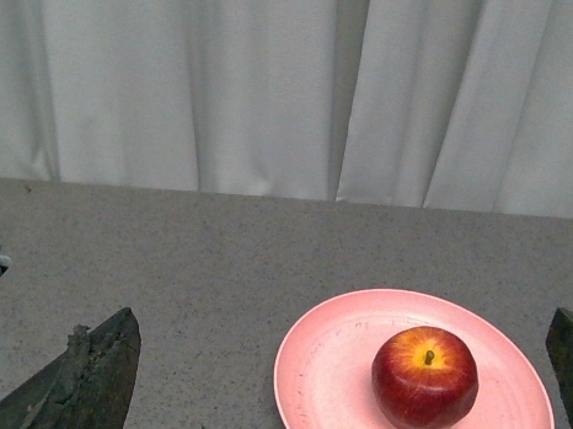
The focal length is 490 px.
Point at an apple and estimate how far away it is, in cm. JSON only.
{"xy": [423, 371], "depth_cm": 36.1}
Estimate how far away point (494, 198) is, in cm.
70.1
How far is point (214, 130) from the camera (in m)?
0.677
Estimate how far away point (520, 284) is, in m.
0.577
